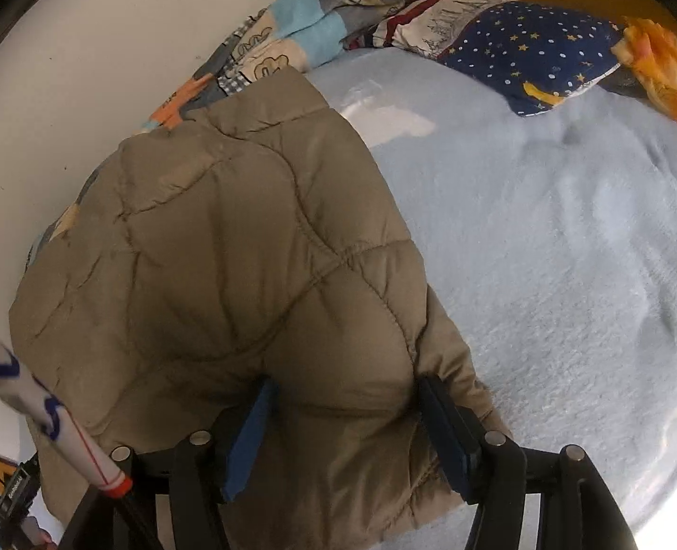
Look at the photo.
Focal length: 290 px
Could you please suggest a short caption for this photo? Gripper over brown quilted fabric
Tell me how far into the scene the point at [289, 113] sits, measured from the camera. 15.3 centimetres
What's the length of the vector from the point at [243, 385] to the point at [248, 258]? 5.5 centimetres
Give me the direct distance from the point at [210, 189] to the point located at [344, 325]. 10.2 centimetres
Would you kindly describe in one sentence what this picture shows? A black gripper reaches over a brown quilted item lying on a light blue surface, with patterned fabrics along the far edge and a marker-like object at the left.
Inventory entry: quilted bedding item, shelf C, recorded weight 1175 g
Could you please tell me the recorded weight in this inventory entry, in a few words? 1175 g
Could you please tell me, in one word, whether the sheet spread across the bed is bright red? No
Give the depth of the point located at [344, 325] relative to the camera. 10.6 centimetres
